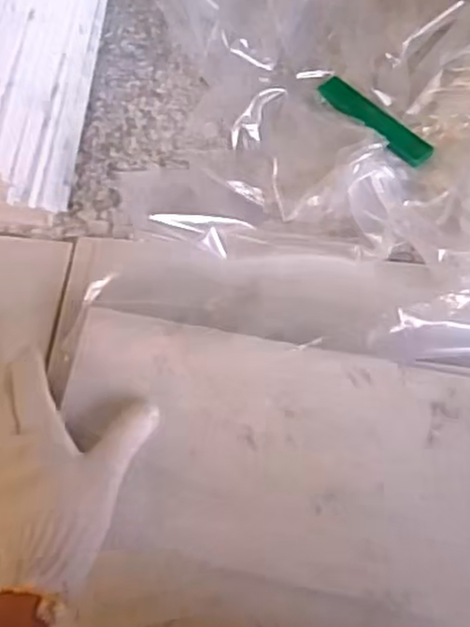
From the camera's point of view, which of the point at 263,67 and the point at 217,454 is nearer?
the point at 217,454

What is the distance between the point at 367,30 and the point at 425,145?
12.1 cm

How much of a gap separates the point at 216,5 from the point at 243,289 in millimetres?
267

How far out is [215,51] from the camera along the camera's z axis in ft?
2.009

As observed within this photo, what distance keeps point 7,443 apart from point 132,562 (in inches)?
4.59

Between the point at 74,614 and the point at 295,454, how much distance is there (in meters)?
0.195

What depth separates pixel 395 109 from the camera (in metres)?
0.572

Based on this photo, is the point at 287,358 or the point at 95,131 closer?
the point at 287,358

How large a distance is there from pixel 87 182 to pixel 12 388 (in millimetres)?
191

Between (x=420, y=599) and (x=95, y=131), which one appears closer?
(x=420, y=599)

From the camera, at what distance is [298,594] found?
0.520 meters

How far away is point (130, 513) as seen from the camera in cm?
52.0

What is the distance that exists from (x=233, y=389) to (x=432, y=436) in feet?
0.476

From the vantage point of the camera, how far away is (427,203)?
0.538m

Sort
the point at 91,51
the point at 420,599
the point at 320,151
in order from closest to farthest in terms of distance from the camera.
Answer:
1. the point at 420,599
2. the point at 320,151
3. the point at 91,51

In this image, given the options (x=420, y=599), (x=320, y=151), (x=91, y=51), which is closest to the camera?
(x=420, y=599)

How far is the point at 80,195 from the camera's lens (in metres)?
0.623

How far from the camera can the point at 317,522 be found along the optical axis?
51.1 centimetres

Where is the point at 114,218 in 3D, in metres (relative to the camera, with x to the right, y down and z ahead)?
(-0.104, -0.085, 0.615)

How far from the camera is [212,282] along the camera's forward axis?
56.3cm

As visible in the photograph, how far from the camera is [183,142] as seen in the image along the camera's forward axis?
0.617 meters

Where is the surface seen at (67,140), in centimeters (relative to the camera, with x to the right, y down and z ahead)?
(-14.5, -15.2, 60.8)

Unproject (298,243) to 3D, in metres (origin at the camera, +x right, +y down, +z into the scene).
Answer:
(0.052, -0.058, 0.572)
